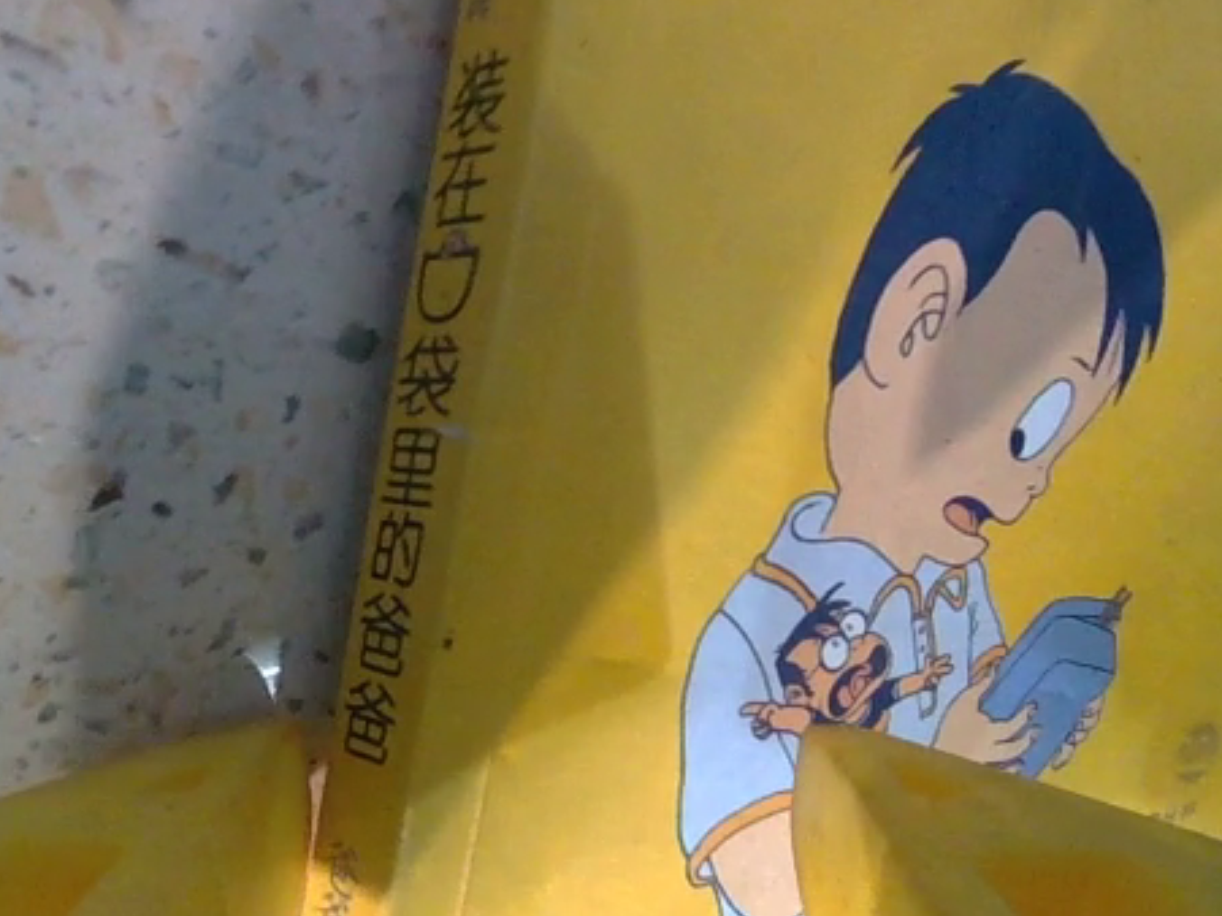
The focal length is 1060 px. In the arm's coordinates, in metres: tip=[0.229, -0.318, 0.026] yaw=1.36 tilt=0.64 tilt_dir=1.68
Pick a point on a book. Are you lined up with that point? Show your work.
Book: pixel (903, 285)
Spot straight below the gripper: (534, 769)
Gap right in the image ≈ 0.043 m
Gap up in the image ≈ 0.040 m
Image right, in the arm's axes = (cos(yaw), sin(yaw)) = (cos(1.36), sin(1.36)) = (0.209, 0.978)
Image up, in the arm's axes = (-sin(yaw), cos(yaw)) = (-0.978, 0.209)
Move = gap right · image right + gap up · image up = 0.043 · (0.209, 0.978) + 0.040 · (-0.978, 0.209) = (-0.030, 0.050) m
Goal = tip + move = (0.229, -0.318) + (-0.030, 0.050) = (0.199, -0.268) m
Length of the move = √((-0.030)² + 0.050²) = 0.058 m
Lined up (within 0.02 m)? 0.058 ≥ 0.02, so no
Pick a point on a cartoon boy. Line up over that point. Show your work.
Cartoon boy: pixel (1001, 313)
Spot straight below the gripper: (534, 769)
Gap right in the image ≈ 0.058 m
Gap up in the image ≈ 0.036 m
Image right, in the arm's axes = (cos(yaw), sin(yaw)) = (cos(1.36), sin(1.36)) = (0.209, 0.978)
Image up, in the arm's axes = (-sin(yaw), cos(yaw)) = (-0.978, 0.209)
Move = gap right · image right + gap up · image up = 0.058 · (0.209, 0.978) + 0.036 · (-0.978, 0.209) = (-0.023, 0.064) m
Goal = tip + move = (0.229, -0.318) + (-0.023, 0.064) = (0.206, -0.254) m
Length of the move = √((-0.023)² + 0.064²) = 0.068 m
Already lined up (within 0.02 m)? 0.068 ≥ 0.02, so no
